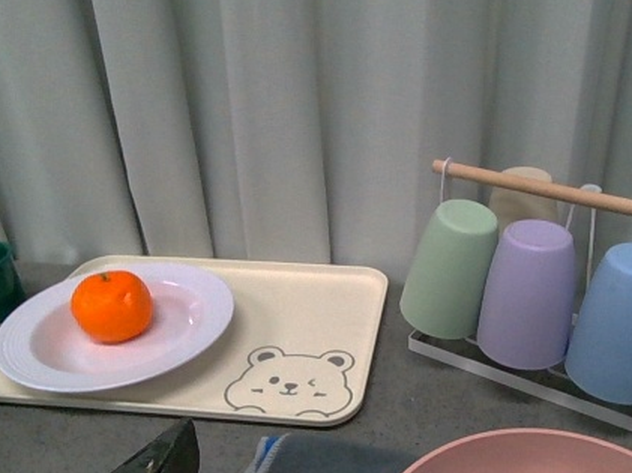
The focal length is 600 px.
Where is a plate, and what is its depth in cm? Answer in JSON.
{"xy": [42, 349], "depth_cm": 56.8}
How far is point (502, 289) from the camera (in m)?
0.468
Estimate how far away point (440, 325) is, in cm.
52.4
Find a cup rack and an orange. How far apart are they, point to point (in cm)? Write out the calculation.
Cup rack: at (553, 386), depth ≈ 52.9 cm
Orange: at (113, 307), depth ≈ 57.5 cm
Offset across the image ≈ 41.7 cm
Depth offset = 57.5 - 52.9 = 4.6 cm
Straight-line distance = √(offset across the image² + depth offset²) = √(41.7² + 4.6²) = 42.0 cm
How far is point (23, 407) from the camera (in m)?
0.533
